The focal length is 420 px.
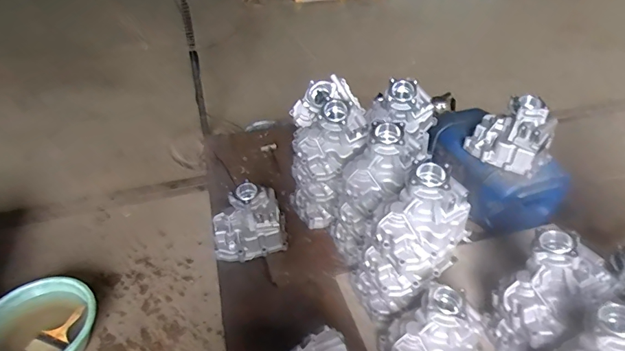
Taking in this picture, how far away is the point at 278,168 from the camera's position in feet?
5.925

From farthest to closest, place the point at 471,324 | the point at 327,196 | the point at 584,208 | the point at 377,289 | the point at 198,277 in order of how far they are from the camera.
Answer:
the point at 584,208, the point at 198,277, the point at 327,196, the point at 377,289, the point at 471,324

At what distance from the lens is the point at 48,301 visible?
1.581 m

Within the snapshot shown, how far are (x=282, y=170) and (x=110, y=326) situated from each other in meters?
0.932

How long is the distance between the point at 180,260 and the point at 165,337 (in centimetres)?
40.7

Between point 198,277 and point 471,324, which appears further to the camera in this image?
point 198,277

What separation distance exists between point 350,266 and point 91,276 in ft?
3.808

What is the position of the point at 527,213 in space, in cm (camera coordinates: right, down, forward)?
(73.0, 12.8, 148.1)

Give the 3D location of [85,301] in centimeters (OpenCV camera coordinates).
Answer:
(-86.4, 47.8, 159.2)

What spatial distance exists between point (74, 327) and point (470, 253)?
1.426 meters

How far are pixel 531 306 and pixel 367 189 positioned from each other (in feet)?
1.567

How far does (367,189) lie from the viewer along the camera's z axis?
1.183 meters

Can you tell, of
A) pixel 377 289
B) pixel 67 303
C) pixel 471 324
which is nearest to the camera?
pixel 471 324

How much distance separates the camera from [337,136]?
1288 mm

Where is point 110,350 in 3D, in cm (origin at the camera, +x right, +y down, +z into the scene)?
(-75.3, 65.3, 157.2)

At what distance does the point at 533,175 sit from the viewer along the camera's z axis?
4.568 feet

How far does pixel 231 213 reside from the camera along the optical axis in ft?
4.456

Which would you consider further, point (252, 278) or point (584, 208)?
point (584, 208)

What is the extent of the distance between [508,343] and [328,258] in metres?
0.569

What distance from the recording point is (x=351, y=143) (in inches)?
51.16

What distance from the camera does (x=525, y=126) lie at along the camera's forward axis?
133.1cm

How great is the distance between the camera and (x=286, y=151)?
189.8 centimetres

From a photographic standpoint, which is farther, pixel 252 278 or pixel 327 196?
pixel 327 196
